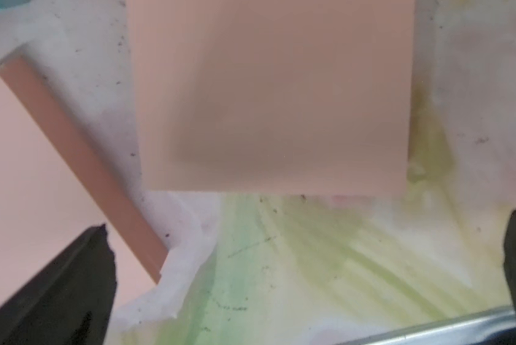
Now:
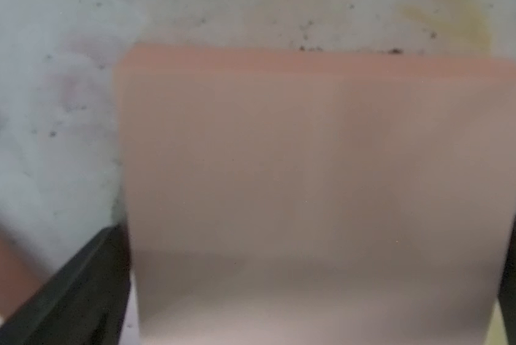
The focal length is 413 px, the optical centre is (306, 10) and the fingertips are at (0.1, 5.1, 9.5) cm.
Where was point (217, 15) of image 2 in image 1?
out of view
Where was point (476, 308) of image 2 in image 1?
[398, 109]
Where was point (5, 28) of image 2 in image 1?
out of view
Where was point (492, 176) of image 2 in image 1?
out of view
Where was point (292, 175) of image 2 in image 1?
out of view
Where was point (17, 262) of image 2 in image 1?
[49, 95]
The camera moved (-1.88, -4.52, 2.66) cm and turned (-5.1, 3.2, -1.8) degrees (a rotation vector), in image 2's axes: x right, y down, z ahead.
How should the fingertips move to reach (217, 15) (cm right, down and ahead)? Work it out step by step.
Same point in image 1: out of view, so can't triangulate
Depth ~ 8.1 cm
Right of the camera = (x - centre x) * depth / focal length = (217 - 306) * 8.1 / 413 = -1.7 cm
Down from the camera = (y - centre y) * depth / focal length = (15 - 10) * 8.1 / 413 = 0.1 cm
From the fingertips = (right, down, depth) - fingertips = (-1.7, 0.1, 8.1) - (0.1, 5.1, 9.5) = (-1.8, -5.0, -1.4) cm
Between the fingers? no
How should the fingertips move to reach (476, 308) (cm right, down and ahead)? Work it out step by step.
Same point in image 1: (398, 109)
Lens distortion: small
Corrected for the turn = (398, 109) rotated by (5.1, -3.2, 1.8) degrees = (370, 72)
Parallax in y = 72 - 308 = -236 px
Pixels from centre = 72 - 10 = 62 px
Depth = (focal length * move down - pixels from centre * move ahead) / parallax = (413 * (-4.52) - 62 * 2.66) / (-236) = (-1866.76 - 164.92) / (-236) = -2031.68 / (-236) = 8.6 cm
Right of the camera ~ 3.6 cm
Down from the camera ~ 5.8 cm
From the fingertips = (right, down, depth) - fingertips = (3.6, 5.8, 8.6) - (0.1, 5.1, 9.5) = (3.5, 0.7, -0.9) cm
Between the fingers? maybe
